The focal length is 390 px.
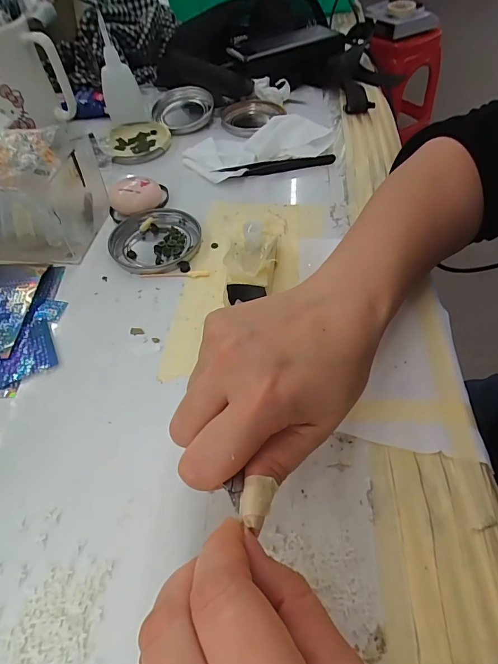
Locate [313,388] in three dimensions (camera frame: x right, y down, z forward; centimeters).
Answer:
(2.7, 2.4, 16.2)

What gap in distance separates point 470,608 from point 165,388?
0.195 m

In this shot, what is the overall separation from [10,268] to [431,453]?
1.172 feet

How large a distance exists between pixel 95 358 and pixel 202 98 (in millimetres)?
392

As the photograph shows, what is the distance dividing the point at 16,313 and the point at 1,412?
8.3 cm

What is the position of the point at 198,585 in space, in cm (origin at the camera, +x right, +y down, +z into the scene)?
(-1.4, 7.3, 11.1)

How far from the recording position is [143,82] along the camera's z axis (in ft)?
1.798

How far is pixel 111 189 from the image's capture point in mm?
363

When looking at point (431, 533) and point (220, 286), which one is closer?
point (431, 533)

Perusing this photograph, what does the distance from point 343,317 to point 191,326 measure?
0.135 m

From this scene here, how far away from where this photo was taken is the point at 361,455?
0.731 feet

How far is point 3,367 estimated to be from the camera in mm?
270

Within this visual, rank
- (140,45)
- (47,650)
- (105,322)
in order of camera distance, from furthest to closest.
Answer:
(140,45), (105,322), (47,650)

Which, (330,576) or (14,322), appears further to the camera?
(14,322)

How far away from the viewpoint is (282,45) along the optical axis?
20.37 inches

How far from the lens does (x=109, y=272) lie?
323 millimetres

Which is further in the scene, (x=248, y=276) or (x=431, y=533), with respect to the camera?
(x=248, y=276)

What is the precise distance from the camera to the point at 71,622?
0.590ft

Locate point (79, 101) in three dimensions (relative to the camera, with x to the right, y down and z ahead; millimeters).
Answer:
(-218, -297, 497)

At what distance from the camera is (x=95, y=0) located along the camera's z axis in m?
0.499

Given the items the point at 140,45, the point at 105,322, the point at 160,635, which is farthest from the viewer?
the point at 140,45

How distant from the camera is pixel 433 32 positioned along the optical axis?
1639 mm

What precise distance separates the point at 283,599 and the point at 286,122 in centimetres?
44.8
